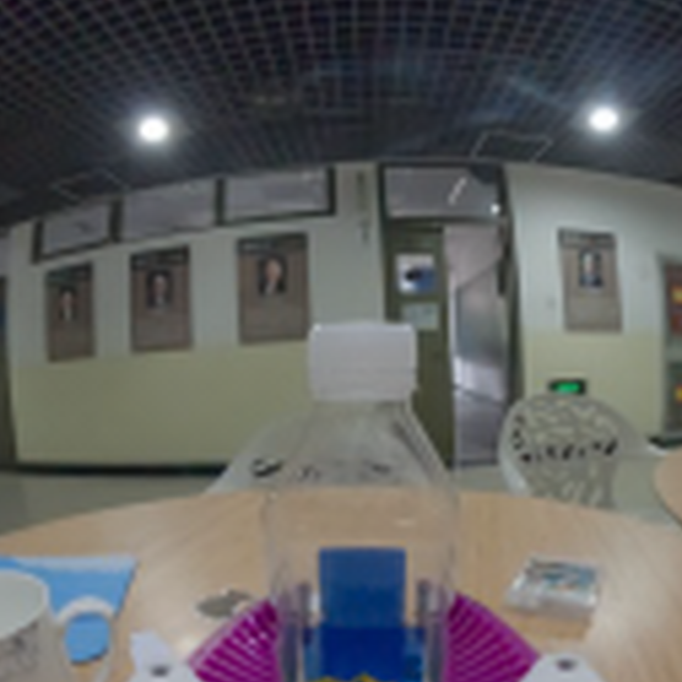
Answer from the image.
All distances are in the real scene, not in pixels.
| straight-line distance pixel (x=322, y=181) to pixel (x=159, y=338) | 1.835 metres |
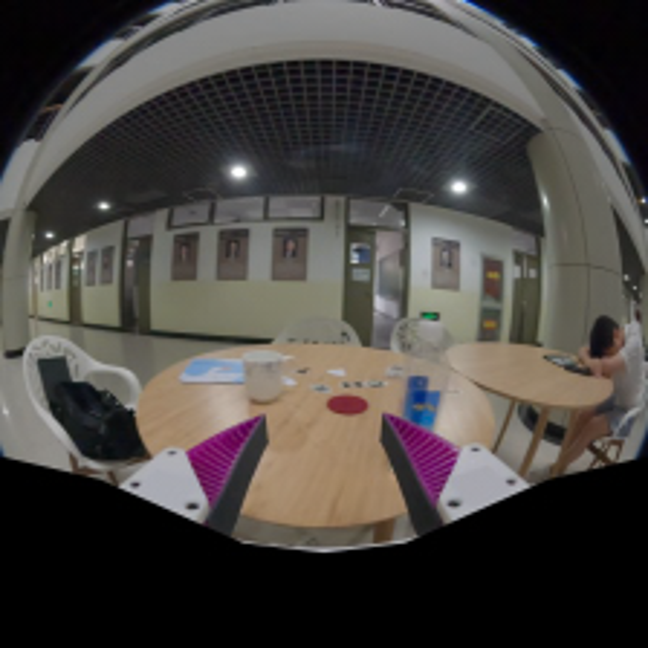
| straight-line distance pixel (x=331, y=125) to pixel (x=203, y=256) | 2.909 metres |
